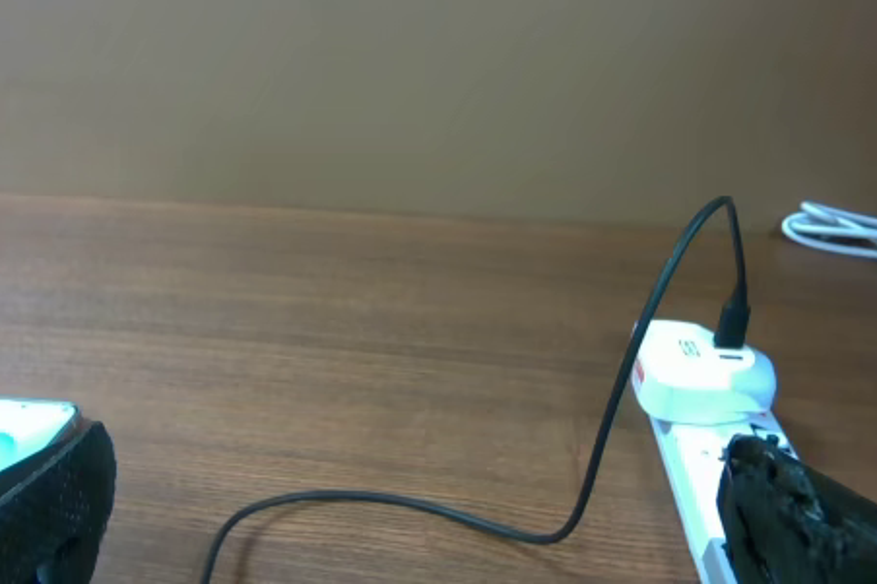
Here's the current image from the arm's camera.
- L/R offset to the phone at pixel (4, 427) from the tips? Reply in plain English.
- My estimate is 0.231 m to the left.
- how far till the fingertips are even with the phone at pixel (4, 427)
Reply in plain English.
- Looks like 0.197 m.
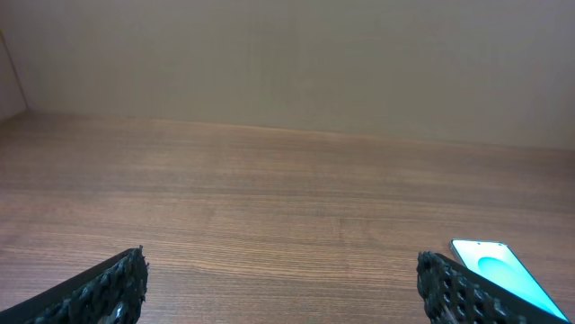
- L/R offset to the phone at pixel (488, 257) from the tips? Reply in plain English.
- My estimate is 0.232 m to the right.
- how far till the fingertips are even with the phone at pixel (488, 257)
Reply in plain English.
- Looks like 0.182 m.
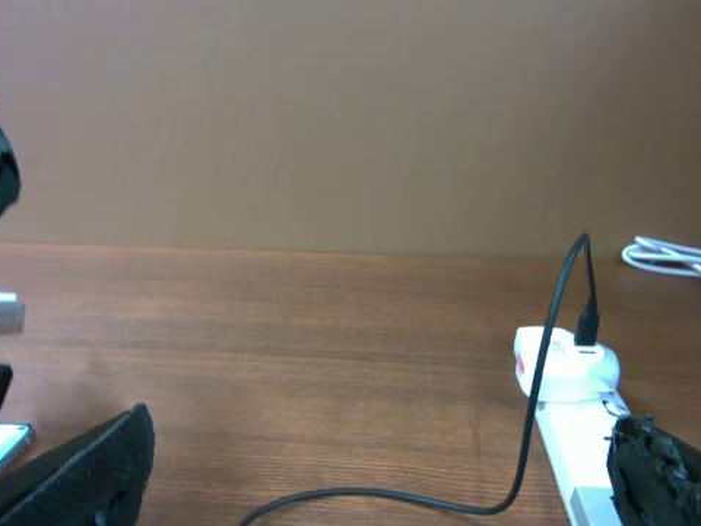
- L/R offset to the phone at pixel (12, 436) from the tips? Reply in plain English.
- My estimate is 0.258 m to the left.
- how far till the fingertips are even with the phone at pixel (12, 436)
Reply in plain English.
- Looks like 0.173 m.
